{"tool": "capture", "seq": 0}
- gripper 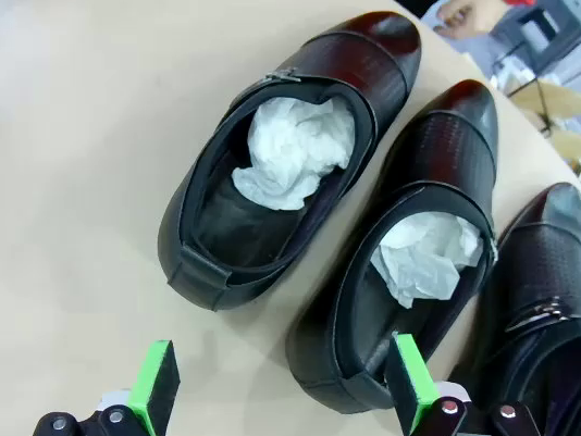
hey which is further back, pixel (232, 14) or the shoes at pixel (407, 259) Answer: Pixel (232, 14)
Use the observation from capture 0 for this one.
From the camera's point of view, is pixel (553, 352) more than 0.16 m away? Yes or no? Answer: Yes
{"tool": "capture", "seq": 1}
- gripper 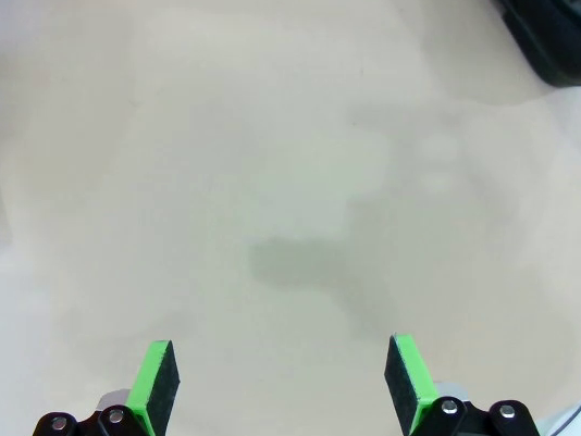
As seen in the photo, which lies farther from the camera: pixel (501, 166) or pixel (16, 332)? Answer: Pixel (16, 332)
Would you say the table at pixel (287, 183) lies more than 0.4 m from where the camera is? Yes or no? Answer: No
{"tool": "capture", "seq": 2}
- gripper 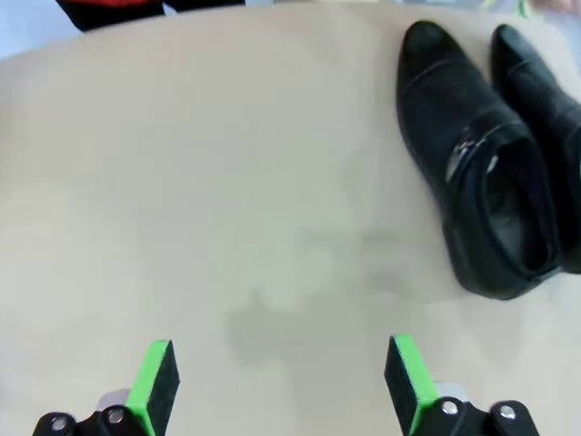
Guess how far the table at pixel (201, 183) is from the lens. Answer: Around 0.340 m
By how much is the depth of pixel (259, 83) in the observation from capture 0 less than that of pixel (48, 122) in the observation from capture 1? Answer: 0.106 m
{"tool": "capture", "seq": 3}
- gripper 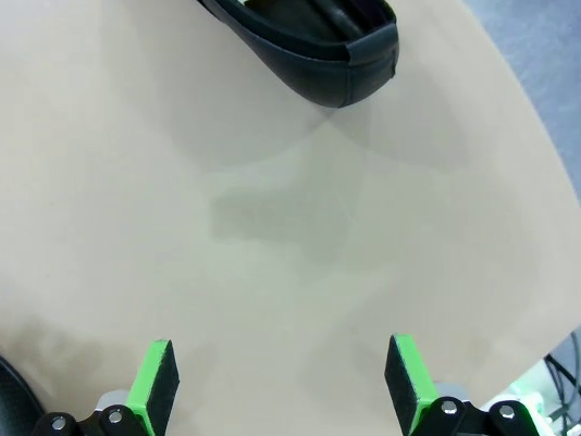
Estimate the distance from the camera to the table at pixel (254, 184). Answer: Around 0.260 m
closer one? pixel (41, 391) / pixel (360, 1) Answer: Pixel (360, 1)
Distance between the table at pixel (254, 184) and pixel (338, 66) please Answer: Around 0.117 m
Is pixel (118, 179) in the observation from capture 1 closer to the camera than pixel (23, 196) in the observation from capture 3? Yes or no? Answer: No
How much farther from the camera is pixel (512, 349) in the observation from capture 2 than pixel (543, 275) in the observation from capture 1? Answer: 0.057 m
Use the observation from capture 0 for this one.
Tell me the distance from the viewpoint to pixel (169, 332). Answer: Around 0.241 m
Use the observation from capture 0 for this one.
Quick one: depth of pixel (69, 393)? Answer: Around 0.218 m
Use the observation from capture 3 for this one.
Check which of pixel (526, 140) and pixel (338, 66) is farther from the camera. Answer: Pixel (526, 140)
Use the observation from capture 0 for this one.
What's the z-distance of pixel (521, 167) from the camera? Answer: Around 0.323 m
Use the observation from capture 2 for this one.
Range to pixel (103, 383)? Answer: Around 0.308 m
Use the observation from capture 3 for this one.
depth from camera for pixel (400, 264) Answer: Around 0.274 m
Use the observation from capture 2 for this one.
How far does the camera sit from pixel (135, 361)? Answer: Around 0.313 m
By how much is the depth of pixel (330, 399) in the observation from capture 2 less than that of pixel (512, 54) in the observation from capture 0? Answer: 1.159 m
